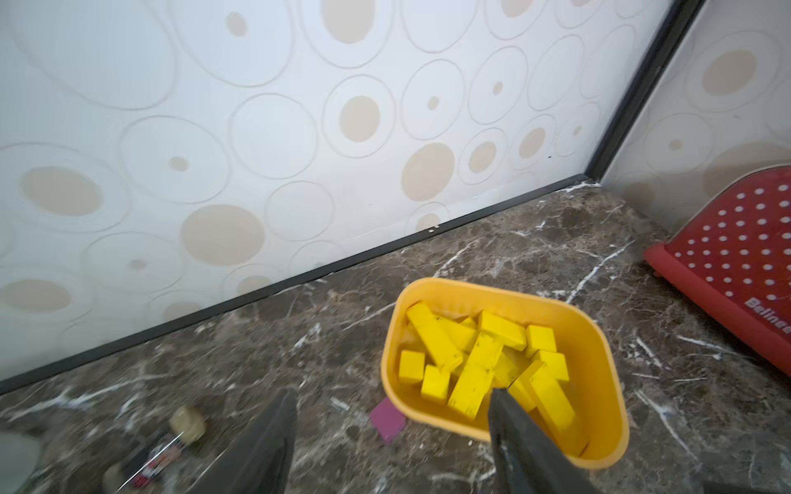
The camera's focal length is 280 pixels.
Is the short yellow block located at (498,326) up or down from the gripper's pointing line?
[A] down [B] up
[A] down

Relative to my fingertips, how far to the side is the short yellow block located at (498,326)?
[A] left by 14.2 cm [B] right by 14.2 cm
[B] right by 14.2 cm

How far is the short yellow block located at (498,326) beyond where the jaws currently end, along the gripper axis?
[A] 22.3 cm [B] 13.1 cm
[A] 22.3 cm

